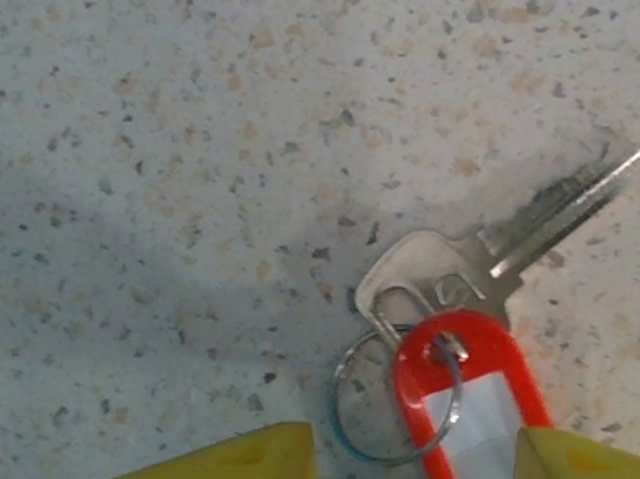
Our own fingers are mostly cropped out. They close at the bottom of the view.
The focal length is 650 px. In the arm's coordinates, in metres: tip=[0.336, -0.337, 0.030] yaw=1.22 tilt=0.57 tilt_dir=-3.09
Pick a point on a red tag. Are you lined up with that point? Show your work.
Red tag: at (474, 466)
Where the gripper would land: (435, 433)
Offset right in the image ≈ 0.007 m
Offset up in the image ≈ -0.005 m
Image right, in the arm's axes = (cos(yaw), sin(yaw)) = (cos(1.22), sin(1.22)) = (0.344, 0.939)
Image up, in the arm's axes = (-sin(yaw), cos(yaw)) = (-0.939, 0.344)
Move = offset right × image right + offset up × image up = 0.007 × (0.344, 0.939) + (-0.005) × (-0.939, 0.344) = (0.007, 0.005) m
Target = tip + move = (0.336, -0.337) + (0.007, 0.005) = (0.343, -0.332) m
Distance to move = √(0.007² + 0.005²) = 0.009 m
Lined up (within 0.02 m)? 0.009 < 0.02, so yes
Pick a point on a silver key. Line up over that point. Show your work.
Silver key: at (546, 225)
Where the gripper would land: (435, 433)
Offset right in the image ≈ 0.018 m
Offset up in the image ≈ 0.034 m
Image right, in the arm's axes = (cos(yaw), sin(yaw)) = (cos(1.22), sin(1.22)) = (0.344, 0.939)
Image up, in the arm's axes = (-sin(yaw), cos(yaw)) = (-0.939, 0.344)
Move = offset right × image right + offset up × image up = 0.018 × (0.344, 0.939) + 0.034 × (-0.939, 0.344) = (-0.026, 0.029) m
Target = tip + move = (0.336, -0.337) + (-0.026, 0.029) = (0.310, -0.308) m
Distance to move = √((-0.026)² + 0.029²) = 0.039 m
Lined up before moving (within 0.02 m)? 0.039 ≥ 0.02, so no
